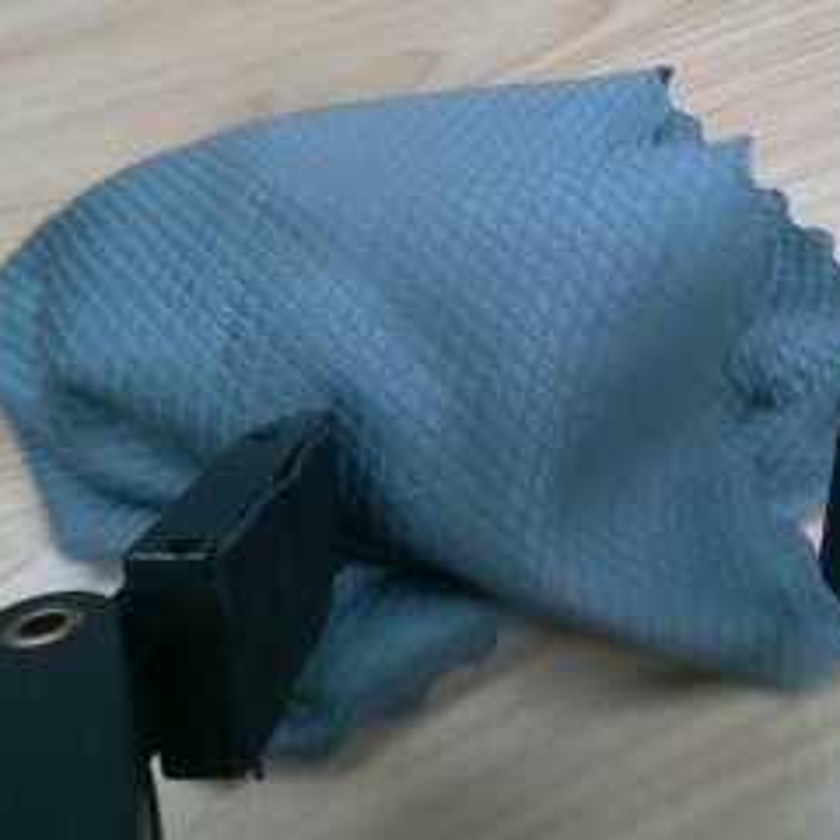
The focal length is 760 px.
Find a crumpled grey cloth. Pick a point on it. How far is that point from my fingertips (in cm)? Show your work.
Where the fingertips would meet: at (576, 471), depth ≈ 11.4 cm
Crumpled grey cloth: at (470, 330), depth ≈ 9.8 cm
Ahead = object depth − fingertip depth = 9.8 − 11.4 = -1.6 cm
Right of the fingertips ≈ -1.5 cm
Down from the fingertips ≈ -1.9 cm
Distance = √(ahead² + right² + down²) = √((-1.6)² + (-1.5)² + (-1.9)²) = 2.9 cm
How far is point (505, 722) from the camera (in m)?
0.11
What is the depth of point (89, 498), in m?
0.12
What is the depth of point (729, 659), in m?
0.11
